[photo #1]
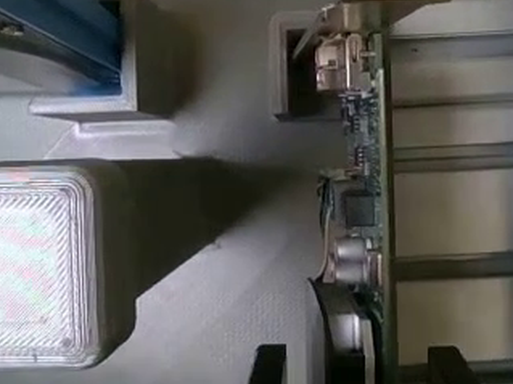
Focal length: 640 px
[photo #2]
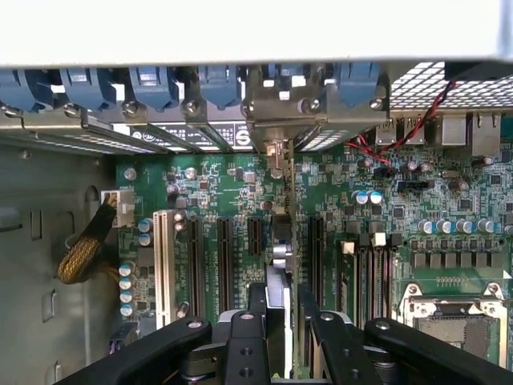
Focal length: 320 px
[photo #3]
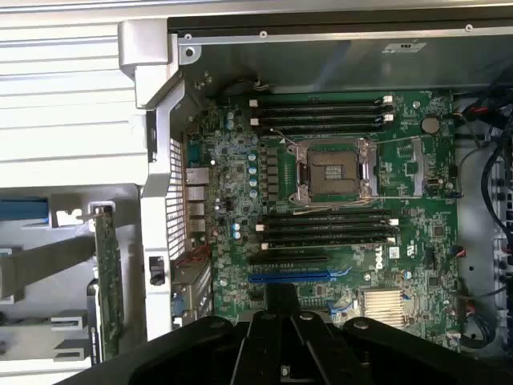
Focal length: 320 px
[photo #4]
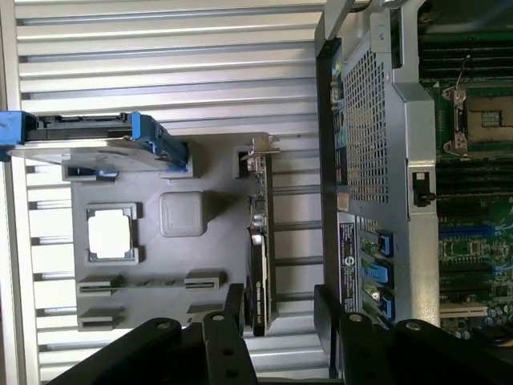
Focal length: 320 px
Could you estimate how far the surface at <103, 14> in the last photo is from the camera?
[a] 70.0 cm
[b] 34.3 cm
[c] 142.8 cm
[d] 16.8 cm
b
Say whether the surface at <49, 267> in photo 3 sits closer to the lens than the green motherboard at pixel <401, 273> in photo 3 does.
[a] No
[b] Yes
b
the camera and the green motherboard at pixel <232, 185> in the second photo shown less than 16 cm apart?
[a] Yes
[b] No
b
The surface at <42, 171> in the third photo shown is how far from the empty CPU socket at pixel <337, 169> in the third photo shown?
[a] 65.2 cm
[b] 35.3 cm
b
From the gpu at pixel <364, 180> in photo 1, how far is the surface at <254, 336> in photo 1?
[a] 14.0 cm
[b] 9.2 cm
b
